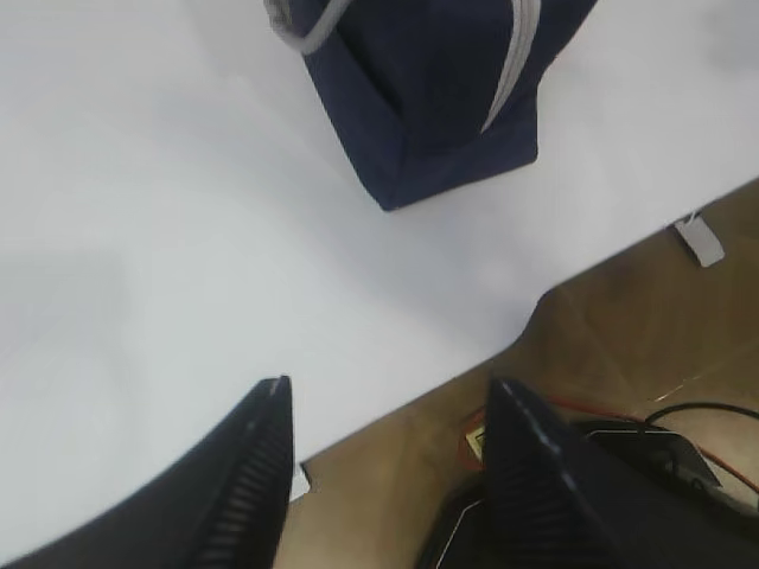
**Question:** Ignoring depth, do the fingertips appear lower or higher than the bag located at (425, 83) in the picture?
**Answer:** lower

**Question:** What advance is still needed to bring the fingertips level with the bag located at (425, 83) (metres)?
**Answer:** 0.235

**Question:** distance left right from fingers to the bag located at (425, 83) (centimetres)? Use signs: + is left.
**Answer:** -2.1

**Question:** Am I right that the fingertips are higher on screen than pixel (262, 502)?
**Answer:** yes

